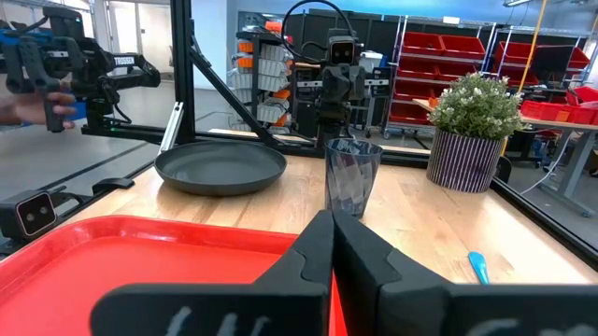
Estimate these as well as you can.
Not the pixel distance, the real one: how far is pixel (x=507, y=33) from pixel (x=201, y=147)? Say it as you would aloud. three hundred ninety-two centimetres
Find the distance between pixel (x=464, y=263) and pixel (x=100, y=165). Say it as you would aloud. three hundred centimetres
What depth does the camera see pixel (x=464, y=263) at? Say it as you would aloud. thirty-nine centimetres
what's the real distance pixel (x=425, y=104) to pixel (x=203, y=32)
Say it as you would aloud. three hundred ten centimetres
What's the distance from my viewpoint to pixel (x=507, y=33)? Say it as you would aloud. three hundred thirty centimetres
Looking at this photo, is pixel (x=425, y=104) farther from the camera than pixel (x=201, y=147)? yes
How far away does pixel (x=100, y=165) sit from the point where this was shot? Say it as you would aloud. two hundred sixty-four centimetres
